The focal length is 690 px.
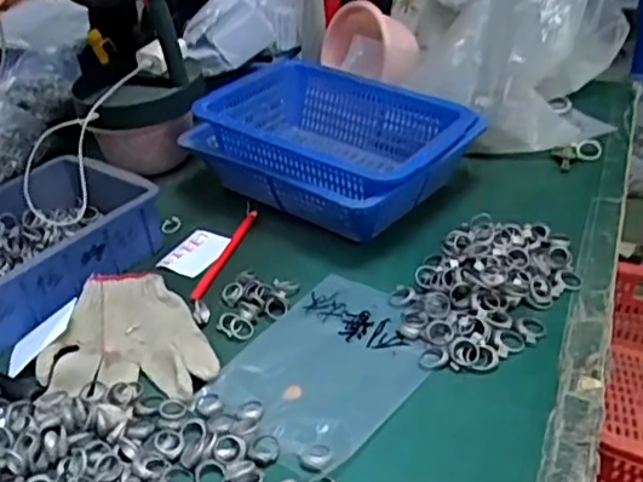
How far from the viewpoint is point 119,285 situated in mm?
677

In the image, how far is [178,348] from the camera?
1.889 ft

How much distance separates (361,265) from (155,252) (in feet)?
0.78

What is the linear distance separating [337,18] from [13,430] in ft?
2.51

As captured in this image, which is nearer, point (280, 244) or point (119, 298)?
point (119, 298)

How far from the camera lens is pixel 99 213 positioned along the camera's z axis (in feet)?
2.67

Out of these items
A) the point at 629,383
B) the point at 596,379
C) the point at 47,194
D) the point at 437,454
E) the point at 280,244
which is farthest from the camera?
the point at 629,383

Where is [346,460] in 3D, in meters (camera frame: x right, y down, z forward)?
(0.017, 0.151, 0.472)

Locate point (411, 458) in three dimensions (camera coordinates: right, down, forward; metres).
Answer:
(0.062, 0.150, 0.475)

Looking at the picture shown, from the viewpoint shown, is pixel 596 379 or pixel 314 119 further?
pixel 314 119

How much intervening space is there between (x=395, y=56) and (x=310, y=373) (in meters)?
0.61

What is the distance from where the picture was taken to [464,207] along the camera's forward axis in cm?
78.5

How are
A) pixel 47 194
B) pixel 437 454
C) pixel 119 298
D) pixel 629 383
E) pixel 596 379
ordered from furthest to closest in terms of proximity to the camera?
1. pixel 629 383
2. pixel 47 194
3. pixel 119 298
4. pixel 596 379
5. pixel 437 454

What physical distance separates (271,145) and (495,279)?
26.9 cm

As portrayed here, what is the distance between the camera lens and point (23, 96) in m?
1.02

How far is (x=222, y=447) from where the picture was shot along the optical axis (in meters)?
0.50

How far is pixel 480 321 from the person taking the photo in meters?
0.57

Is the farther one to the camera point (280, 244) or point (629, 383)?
point (629, 383)

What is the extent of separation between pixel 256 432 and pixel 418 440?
0.390 ft

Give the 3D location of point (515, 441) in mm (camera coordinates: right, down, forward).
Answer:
(136, 141, 485)

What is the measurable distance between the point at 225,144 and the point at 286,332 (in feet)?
0.85

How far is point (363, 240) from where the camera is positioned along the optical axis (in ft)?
2.36

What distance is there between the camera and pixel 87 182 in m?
0.80
